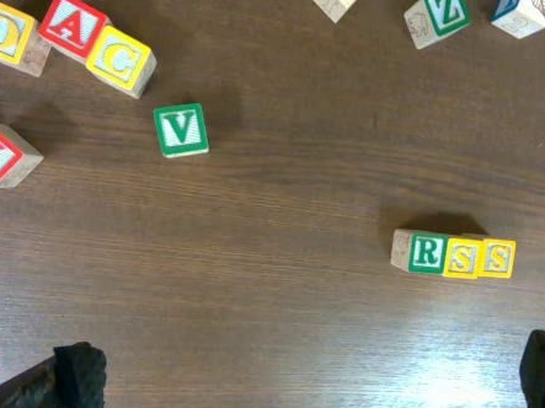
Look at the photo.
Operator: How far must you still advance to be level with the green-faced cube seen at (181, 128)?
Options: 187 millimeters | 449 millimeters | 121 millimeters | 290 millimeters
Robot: 187 millimeters
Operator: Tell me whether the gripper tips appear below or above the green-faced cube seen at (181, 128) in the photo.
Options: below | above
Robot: below
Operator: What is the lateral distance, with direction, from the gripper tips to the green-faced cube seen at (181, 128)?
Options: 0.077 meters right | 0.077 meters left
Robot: 0.077 meters left
